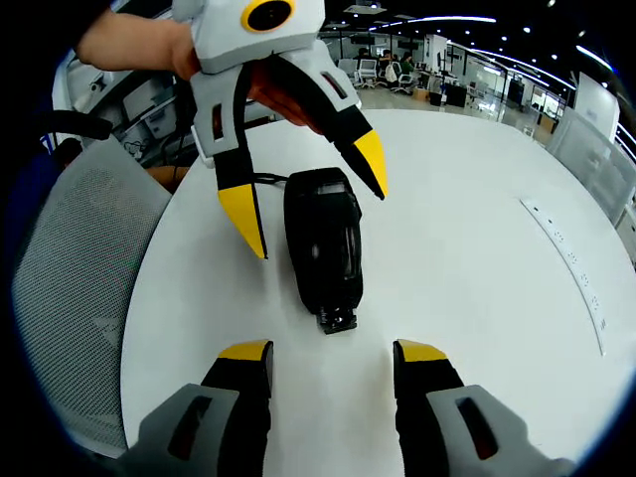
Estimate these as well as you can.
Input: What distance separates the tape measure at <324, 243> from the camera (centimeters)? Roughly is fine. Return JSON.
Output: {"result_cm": 12}
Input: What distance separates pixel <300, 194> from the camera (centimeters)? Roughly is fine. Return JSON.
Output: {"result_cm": 12}
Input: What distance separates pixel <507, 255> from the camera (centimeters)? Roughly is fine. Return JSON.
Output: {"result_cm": 17}
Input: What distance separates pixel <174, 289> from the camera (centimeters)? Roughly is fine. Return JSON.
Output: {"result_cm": 18}
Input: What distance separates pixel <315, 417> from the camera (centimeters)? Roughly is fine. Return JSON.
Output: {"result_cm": 11}
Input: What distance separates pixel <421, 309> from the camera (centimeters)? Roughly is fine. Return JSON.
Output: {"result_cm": 15}
